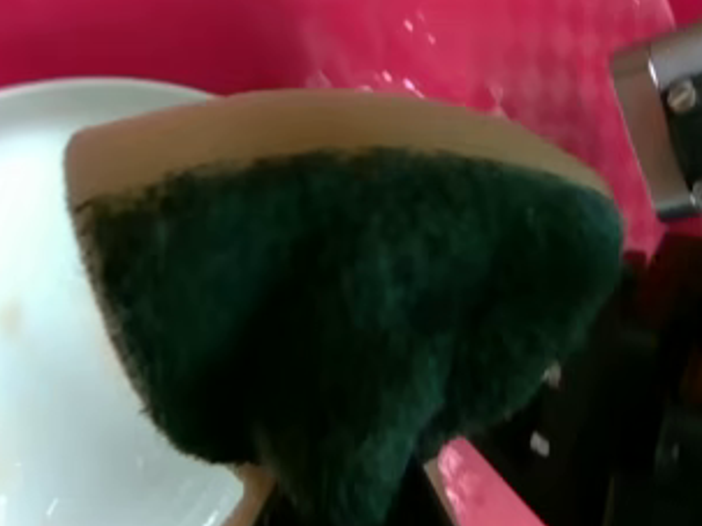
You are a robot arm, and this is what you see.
[INFO] measured depth of the point at (619, 119): 0.317 metres
[INFO] farther from viewpoint the point at (575, 144) vs the point at (483, 151): The point at (575, 144)
[INFO] camera depth of the point at (369, 142): 0.076 metres
[INFO] depth at the point at (543, 316): 0.082 metres
[INFO] camera depth of the point at (293, 112): 0.082 metres
[INFO] the point at (205, 5) camera distance: 0.200 metres
[INFO] the point at (205, 5) → the point at (543, 316) length: 0.152 metres
